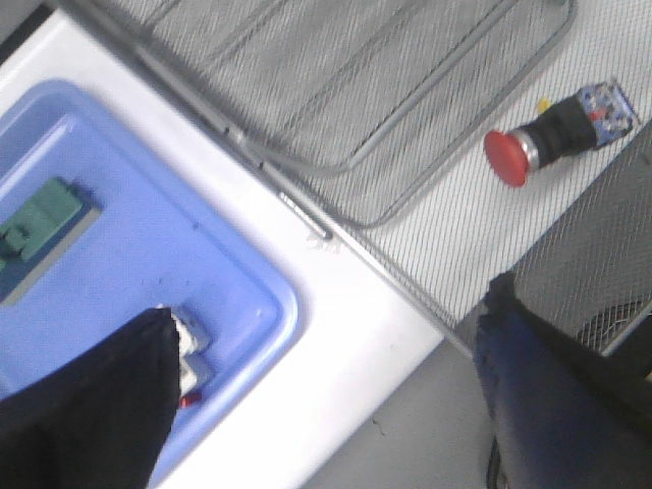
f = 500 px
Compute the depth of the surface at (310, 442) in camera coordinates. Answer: 39 cm
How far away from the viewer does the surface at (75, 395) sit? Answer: 7 cm
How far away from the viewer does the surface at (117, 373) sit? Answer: 8 cm
